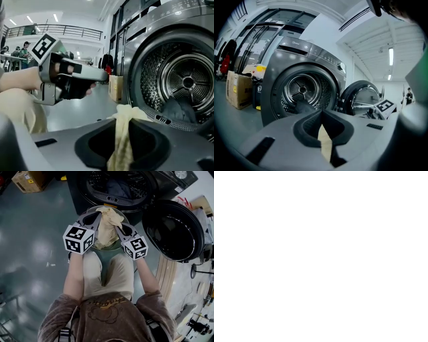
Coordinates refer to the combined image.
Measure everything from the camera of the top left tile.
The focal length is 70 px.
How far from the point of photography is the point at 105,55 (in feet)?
10.32

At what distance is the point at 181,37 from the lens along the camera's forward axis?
0.13m

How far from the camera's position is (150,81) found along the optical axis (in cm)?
58.1

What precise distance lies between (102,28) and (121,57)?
3742 millimetres

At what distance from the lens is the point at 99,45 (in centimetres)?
464.7

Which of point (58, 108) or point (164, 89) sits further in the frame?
point (58, 108)

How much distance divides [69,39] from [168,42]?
5.42m

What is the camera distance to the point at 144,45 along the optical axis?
0.29 meters

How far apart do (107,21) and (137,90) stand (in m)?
5.49

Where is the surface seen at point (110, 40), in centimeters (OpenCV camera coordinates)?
(13.0, -255.9, 373.5)

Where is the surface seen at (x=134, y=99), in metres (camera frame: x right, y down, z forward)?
(0.151, 0.083, 0.391)

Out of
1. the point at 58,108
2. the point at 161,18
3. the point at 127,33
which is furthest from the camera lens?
the point at 58,108

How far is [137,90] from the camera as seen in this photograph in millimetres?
401

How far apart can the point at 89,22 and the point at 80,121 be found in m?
6.02

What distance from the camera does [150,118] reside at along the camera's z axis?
293mm

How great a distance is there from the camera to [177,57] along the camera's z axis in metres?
0.42

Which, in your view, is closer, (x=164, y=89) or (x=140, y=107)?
(x=140, y=107)
